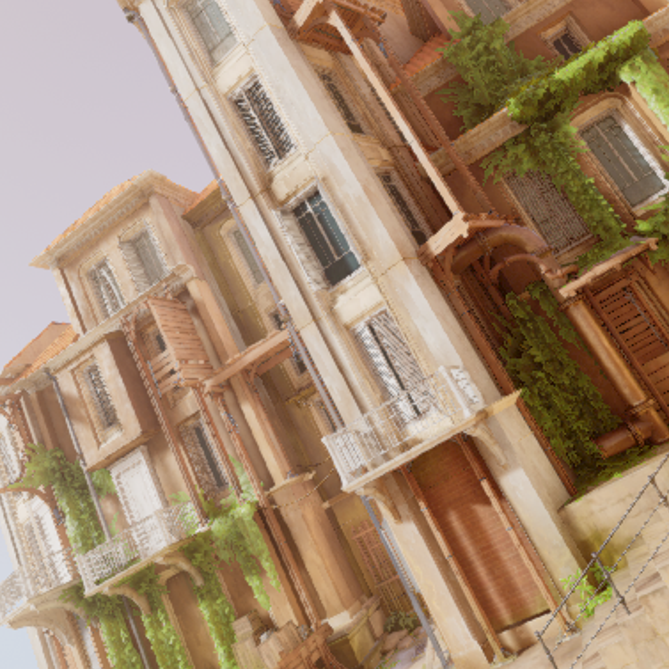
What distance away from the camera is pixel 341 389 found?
1377 cm

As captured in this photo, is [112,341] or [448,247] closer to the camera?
[448,247]

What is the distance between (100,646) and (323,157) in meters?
18.1

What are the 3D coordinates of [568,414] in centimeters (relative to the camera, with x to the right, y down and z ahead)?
(546, 182, 1293)

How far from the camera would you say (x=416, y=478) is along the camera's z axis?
515 inches

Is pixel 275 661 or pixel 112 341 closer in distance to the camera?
pixel 275 661

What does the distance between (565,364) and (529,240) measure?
3144mm

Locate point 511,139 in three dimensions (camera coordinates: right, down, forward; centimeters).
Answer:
(483, -532, 1483)

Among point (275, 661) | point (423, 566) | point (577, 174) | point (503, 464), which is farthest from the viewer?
point (275, 661)

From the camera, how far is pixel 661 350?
1330 centimetres

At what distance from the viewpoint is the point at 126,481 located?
69.3 ft

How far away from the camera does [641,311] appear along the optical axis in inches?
532

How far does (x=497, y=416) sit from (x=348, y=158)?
716 centimetres

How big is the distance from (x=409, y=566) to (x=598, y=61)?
13133 millimetres

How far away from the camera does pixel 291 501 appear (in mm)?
18213

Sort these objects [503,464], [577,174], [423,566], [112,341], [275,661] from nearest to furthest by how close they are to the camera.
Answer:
1. [503,464]
2. [423,566]
3. [577,174]
4. [275,661]
5. [112,341]

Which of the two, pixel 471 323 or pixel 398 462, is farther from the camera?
pixel 471 323

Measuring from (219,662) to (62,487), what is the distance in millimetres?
8498

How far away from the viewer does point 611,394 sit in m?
13.1

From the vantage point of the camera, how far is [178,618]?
19951 millimetres

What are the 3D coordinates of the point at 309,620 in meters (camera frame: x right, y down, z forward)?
(-0.70, 8.72, 18.07)

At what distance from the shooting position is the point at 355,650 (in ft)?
53.5

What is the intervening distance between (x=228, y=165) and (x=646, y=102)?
11042mm
